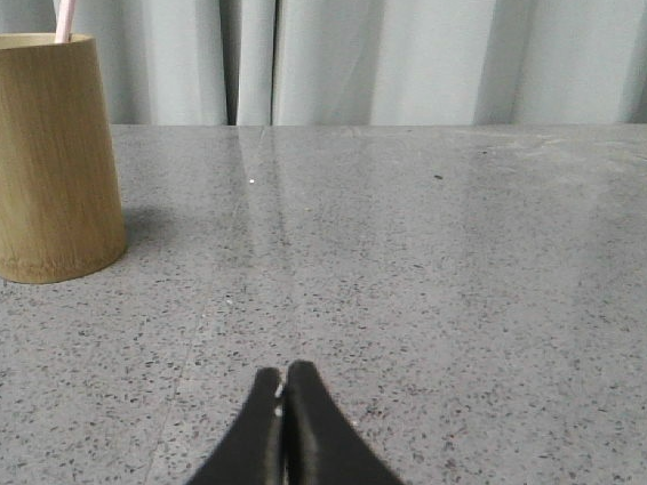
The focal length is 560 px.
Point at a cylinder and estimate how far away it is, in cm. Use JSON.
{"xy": [33, 152], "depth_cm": 29.1}
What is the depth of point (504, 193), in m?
0.453
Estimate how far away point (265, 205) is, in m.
0.433
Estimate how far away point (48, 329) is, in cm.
28.3
